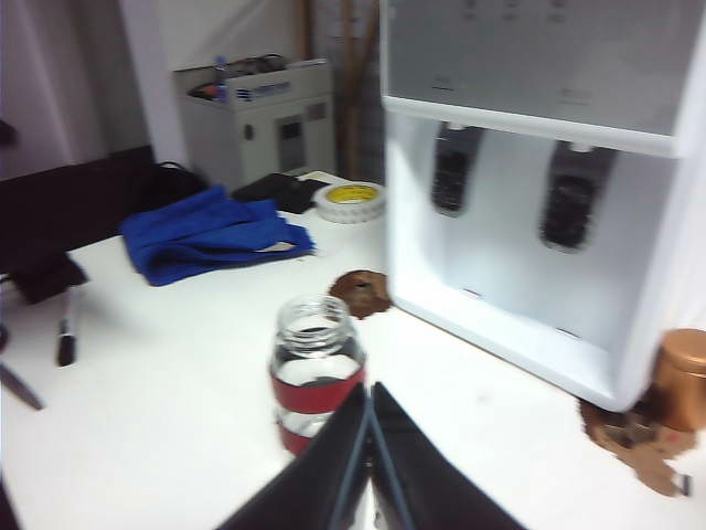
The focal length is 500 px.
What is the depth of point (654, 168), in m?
0.32
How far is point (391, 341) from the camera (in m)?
0.47
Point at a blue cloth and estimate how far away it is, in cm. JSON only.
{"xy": [210, 237], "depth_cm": 61.0}
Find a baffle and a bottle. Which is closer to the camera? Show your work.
Baffle: pixel (451, 169), depth ≈ 40.0 cm
Bottle: pixel (316, 369), depth ≈ 29.3 cm
Comparison: 29.3 < 40.0
Answer: bottle
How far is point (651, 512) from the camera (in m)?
0.31
